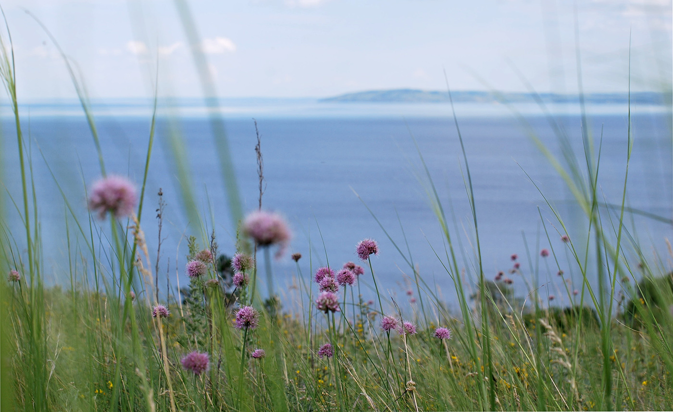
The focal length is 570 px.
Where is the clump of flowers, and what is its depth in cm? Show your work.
Location: (113, 197)
Edges: (89, 199), (136, 195)
Size in pixels = √((136 - 89)² + (199 - 195)²) = 47 px
True size ≈ 3.5 cm
Depth = focal length × true size / size in pixels = 570 × 3.5 / 47 = 42.4 cm
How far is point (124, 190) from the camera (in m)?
0.416
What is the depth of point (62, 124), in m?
0.507
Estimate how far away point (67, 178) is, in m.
0.501
